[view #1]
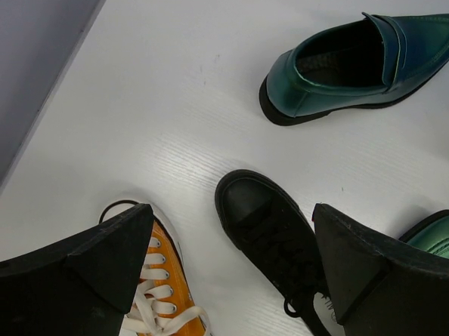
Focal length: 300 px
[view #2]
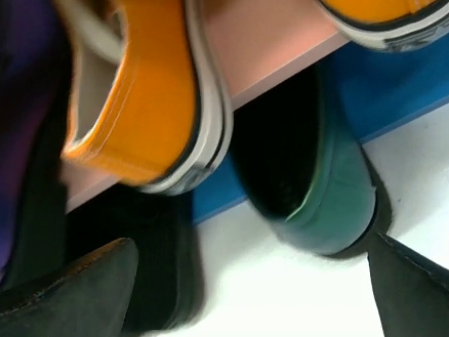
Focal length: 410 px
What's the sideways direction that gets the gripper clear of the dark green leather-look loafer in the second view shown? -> left
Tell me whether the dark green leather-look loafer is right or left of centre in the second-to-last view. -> right
